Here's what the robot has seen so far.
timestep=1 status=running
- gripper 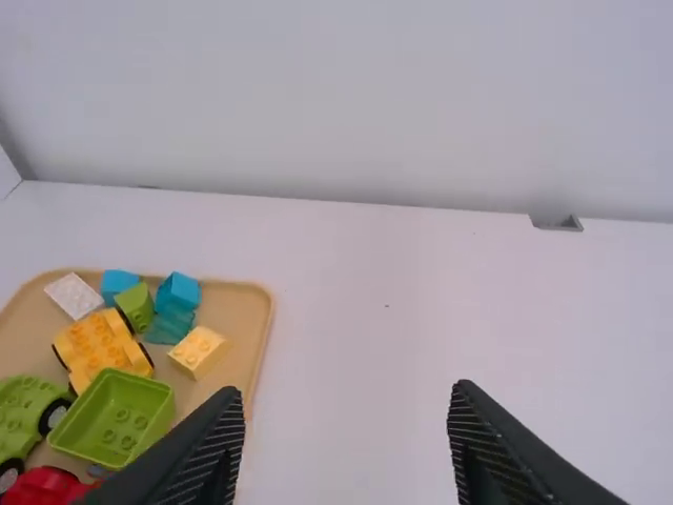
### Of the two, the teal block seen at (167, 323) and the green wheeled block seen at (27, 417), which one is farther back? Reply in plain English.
Of the teal block seen at (167, 323) and the green wheeled block seen at (27, 417), the more distant from the viewpoint is the teal block.

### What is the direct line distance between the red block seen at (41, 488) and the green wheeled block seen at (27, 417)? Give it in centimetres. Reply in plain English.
The straight-line distance between the red block seen at (41, 488) and the green wheeled block seen at (27, 417) is 6.2 cm.

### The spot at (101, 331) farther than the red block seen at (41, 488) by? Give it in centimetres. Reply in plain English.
Seen from the camera, the spot at (101, 331) lies further off than the red block seen at (41, 488) by about 9.5 cm.

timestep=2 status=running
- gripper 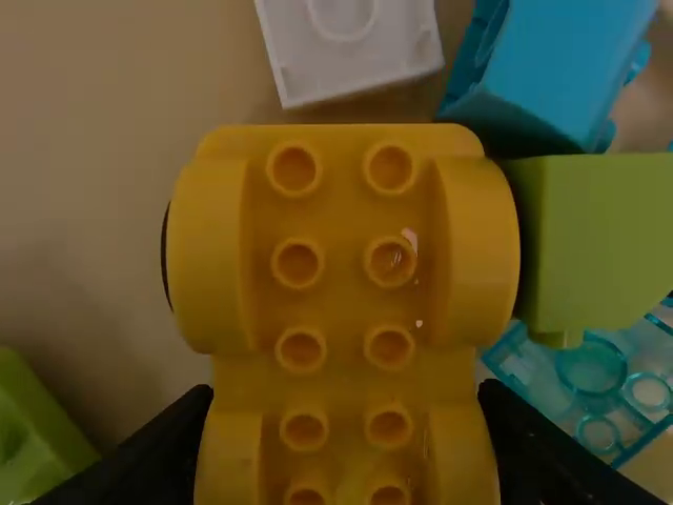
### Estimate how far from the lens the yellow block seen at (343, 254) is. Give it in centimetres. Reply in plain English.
Measured from the camera, the yellow block seen at (343, 254) is 6.8 cm away.

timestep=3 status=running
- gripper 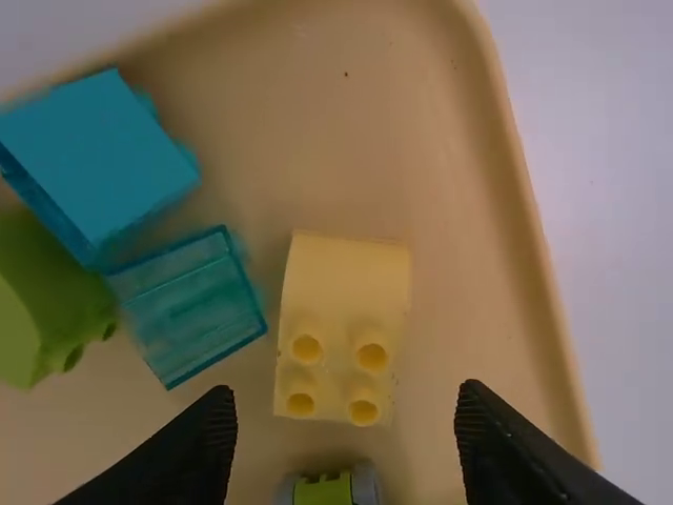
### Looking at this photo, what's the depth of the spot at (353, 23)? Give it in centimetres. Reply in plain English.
Judging by eye, the spot at (353, 23) is 10.1 cm from the camera.

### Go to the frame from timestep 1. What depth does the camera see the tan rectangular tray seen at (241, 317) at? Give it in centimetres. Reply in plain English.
The tan rectangular tray seen at (241, 317) is at a depth of 41.5 cm.

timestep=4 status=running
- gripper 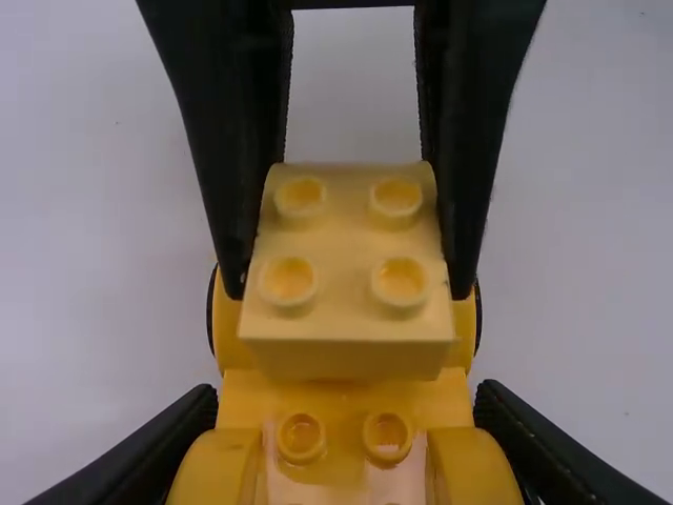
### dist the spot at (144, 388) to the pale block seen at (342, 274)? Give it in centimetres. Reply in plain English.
The segment joining the spot at (144, 388) and the pale block seen at (342, 274) has a length of 6.7 cm.

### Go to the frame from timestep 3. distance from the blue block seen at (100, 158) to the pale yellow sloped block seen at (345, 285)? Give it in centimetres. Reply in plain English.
Taking depth into account, the blue block seen at (100, 158) and the pale yellow sloped block seen at (345, 285) are 6.3 cm apart.

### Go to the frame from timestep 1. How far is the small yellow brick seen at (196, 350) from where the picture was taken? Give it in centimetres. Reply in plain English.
From where the picture was taken, the small yellow brick seen at (196, 350) is about 36.3 cm away.

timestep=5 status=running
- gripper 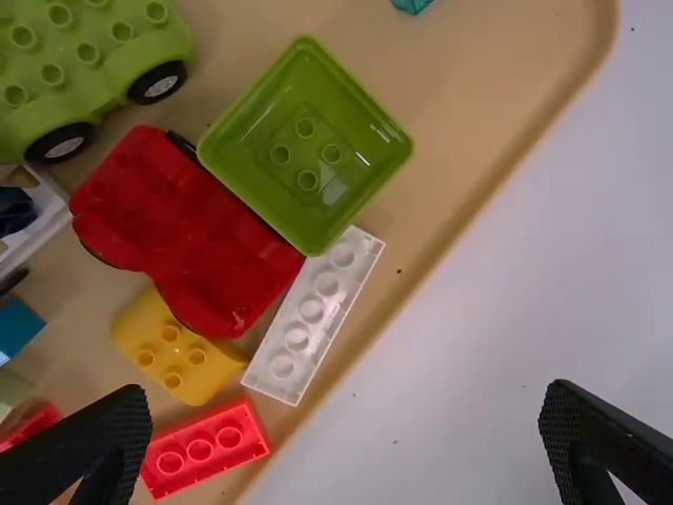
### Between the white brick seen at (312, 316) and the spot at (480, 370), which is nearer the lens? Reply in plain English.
Between the spot at (480, 370) and the white brick seen at (312, 316), the one closer to the camera is the white brick seen at (312, 316).

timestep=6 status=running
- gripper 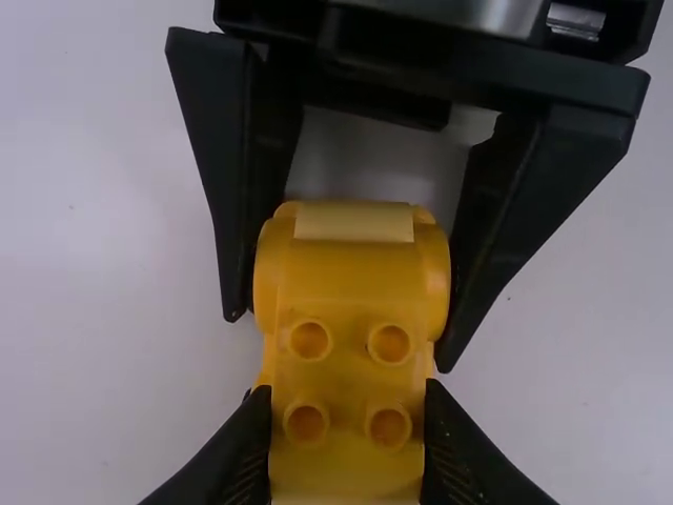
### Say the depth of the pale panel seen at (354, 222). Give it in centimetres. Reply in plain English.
Relative to the camera, the pale panel seen at (354, 222) sits at a depth of 10.1 cm.

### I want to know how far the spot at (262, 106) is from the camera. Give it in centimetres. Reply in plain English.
The spot at (262, 106) lies at roughly 10.1 cm from the camera.

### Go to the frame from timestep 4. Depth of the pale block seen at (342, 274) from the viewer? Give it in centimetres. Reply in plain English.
The photo places the pale block seen at (342, 274) at a depth of 7.1 cm.

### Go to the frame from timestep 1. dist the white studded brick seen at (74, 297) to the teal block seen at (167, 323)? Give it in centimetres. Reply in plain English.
The estimated distance from the teal block seen at (167, 323) to the white studded brick seen at (74, 297) is 11.0 cm.

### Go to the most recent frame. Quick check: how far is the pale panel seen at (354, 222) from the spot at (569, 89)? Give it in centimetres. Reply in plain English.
The direct distance between the pale panel seen at (354, 222) and the spot at (569, 89) works out to 5.3 cm.

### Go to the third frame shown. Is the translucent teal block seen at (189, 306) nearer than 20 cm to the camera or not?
Yes.

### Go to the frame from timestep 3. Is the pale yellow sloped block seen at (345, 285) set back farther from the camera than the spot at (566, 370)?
No.

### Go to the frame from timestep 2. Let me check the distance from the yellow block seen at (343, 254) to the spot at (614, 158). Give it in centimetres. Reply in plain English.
The distance of the yellow block seen at (343, 254) from the spot at (614, 158) is about 4.5 cm.

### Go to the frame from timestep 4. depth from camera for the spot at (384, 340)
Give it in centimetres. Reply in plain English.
From the lens, the spot at (384, 340) is about 6.5 cm away.

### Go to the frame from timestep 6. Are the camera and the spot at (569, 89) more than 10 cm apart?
No.

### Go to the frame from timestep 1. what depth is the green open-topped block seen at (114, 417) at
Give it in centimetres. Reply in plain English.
The camera is separated from the green open-topped block seen at (114, 417) by 31.4 cm.

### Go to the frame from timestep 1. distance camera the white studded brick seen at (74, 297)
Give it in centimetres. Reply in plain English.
Relative to the camera, the white studded brick seen at (74, 297) sits at a depth of 41.1 cm.

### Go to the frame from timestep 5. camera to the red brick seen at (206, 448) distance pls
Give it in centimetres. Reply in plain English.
The depth of the red brick seen at (206, 448) is 21.2 cm.

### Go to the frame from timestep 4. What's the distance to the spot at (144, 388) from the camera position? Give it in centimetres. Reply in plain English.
The spot at (144, 388) lies at roughly 10.3 cm from the camera.

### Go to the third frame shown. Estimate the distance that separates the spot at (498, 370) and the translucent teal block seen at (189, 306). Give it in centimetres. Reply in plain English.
distance from the spot at (498, 370) to the translucent teal block seen at (189, 306) is roughly 9.4 cm

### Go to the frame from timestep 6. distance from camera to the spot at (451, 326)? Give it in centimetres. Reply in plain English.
The photo places the spot at (451, 326) at a depth of 11.1 cm.

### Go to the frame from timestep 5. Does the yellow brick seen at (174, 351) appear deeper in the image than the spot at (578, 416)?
Yes.

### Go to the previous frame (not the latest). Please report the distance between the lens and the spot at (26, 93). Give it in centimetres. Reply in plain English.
Measured from the camera, the spot at (26, 93) is 15.4 cm away.

